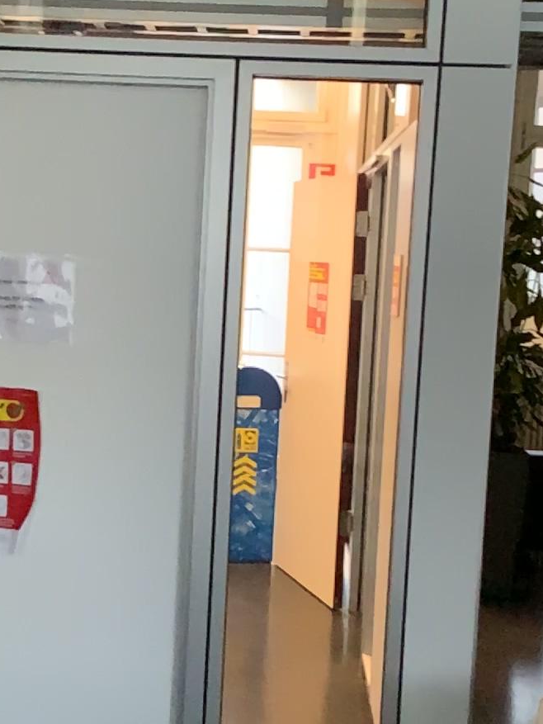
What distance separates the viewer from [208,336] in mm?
3150

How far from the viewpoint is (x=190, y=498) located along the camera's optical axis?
319 cm

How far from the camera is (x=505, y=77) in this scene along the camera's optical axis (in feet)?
10.3

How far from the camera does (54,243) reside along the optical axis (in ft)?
10.5

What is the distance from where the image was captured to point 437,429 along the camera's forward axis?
3123 millimetres

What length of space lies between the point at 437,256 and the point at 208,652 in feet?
3.66

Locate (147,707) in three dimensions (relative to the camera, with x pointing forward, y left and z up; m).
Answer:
(3.31, 0.31, -0.87)

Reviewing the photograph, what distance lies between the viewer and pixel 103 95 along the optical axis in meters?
3.17

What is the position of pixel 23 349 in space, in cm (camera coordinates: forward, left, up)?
(324, 62, 3)

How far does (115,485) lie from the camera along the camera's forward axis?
10.7 ft

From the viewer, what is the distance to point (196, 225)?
10.4 ft

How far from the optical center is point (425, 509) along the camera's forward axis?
3166 mm

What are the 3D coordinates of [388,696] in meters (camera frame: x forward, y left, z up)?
(3.27, -0.29, -0.82)
